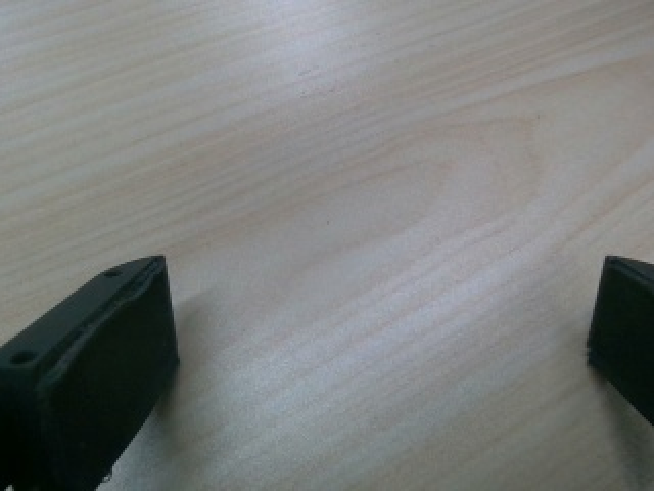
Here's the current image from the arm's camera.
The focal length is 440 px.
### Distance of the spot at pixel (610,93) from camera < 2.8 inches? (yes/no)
No

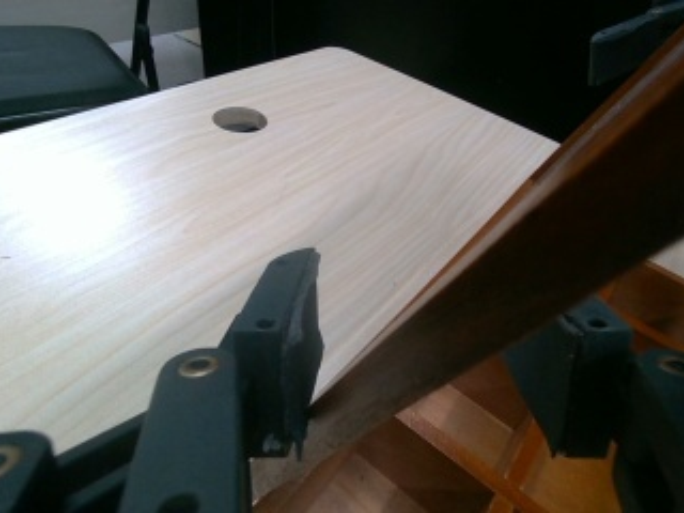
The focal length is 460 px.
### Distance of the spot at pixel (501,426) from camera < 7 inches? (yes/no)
No

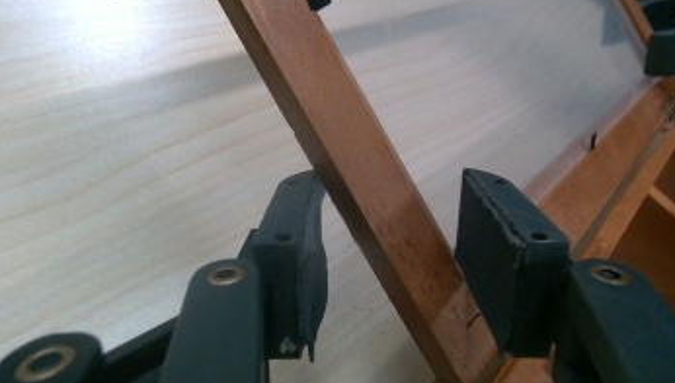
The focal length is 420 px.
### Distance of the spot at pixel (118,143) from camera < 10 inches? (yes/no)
Yes

